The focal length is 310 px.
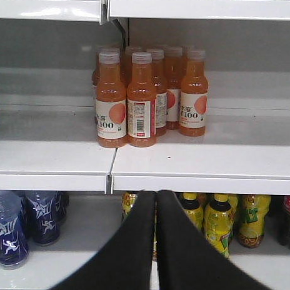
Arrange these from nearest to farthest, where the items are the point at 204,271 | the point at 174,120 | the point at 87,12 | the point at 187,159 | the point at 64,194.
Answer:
1. the point at 204,271
2. the point at 87,12
3. the point at 187,159
4. the point at 174,120
5. the point at 64,194

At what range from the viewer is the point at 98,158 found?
2.076 ft

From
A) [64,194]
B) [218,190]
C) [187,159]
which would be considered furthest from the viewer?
[64,194]

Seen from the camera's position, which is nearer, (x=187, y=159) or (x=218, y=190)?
(x=218, y=190)

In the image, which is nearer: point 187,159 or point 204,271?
point 204,271

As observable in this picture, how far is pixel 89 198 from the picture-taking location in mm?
1014

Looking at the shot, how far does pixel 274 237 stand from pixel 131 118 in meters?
0.529

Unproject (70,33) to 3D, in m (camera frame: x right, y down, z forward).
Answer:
(-0.195, -0.292, 0.809)

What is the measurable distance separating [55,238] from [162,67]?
53.0 centimetres

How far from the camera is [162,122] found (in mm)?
726

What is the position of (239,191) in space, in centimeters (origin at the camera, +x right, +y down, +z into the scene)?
(17.5, 8.7, 57.1)

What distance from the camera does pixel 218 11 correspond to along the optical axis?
0.444m

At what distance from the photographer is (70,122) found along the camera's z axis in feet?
2.644

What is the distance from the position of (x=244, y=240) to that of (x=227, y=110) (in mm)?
353

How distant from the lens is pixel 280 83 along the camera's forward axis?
33.01 inches

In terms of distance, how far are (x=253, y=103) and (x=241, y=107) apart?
3.3 cm

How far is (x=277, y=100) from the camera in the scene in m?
0.858

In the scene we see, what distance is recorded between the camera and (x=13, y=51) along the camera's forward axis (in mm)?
832

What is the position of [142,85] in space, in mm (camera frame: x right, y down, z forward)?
(-5, -123, 633)

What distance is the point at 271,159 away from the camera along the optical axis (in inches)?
24.81

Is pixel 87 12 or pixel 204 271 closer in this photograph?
pixel 204 271

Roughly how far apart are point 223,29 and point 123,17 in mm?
428
